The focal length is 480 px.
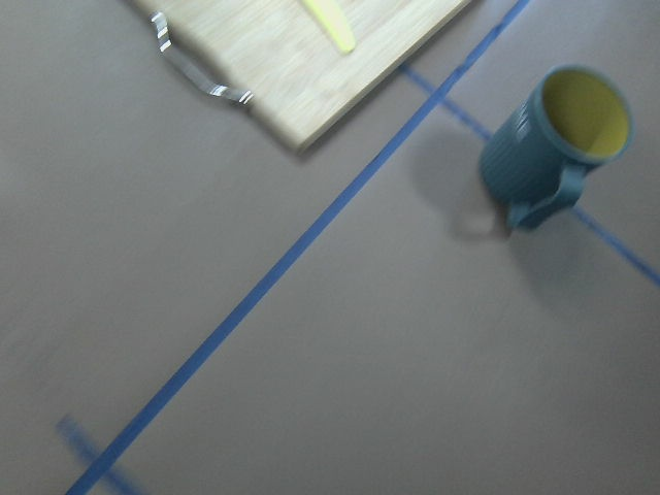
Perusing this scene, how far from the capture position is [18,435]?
299 millimetres

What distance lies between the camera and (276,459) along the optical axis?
1.066ft

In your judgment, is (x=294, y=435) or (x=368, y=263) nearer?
(x=294, y=435)

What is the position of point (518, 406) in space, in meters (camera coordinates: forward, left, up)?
(0.373, -0.146, -0.122)

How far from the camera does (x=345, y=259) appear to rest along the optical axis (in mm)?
386

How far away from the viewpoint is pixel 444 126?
45.2 cm

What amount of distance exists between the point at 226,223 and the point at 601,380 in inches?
13.06

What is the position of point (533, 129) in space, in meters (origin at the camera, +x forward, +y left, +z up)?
(0.361, -0.153, 0.091)

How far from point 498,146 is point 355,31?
0.568 feet

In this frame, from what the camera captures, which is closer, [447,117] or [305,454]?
[305,454]

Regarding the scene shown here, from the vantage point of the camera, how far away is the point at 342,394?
13.74 inches

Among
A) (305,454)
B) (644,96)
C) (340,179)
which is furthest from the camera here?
(644,96)

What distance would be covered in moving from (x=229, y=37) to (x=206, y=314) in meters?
0.241

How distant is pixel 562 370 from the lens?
391mm

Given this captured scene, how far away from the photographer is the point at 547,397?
1.247ft

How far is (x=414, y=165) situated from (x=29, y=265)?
313mm

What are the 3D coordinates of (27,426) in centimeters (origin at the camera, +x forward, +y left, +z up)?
(30.2, 19.2, -11.2)

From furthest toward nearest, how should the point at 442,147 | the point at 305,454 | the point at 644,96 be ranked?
the point at 644,96 > the point at 442,147 > the point at 305,454

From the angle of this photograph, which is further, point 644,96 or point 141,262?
point 644,96

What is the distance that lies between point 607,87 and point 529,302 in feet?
0.602

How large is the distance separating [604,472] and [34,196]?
18.88 inches

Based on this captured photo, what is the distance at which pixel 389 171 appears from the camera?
1.387ft

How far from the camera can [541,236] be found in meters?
0.432
